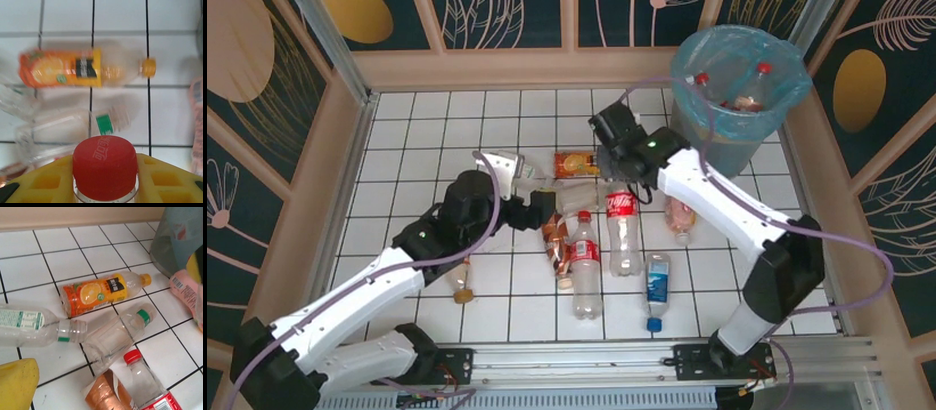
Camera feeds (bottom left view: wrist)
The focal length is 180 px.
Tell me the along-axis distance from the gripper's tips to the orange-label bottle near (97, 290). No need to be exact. 25 centimetres
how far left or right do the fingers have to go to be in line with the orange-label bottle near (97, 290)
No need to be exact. left: 4 centimetres
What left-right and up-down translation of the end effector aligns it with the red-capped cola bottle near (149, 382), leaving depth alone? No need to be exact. right: 5 centimetres and down: 17 centimetres
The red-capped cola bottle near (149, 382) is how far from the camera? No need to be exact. 28 centimetres
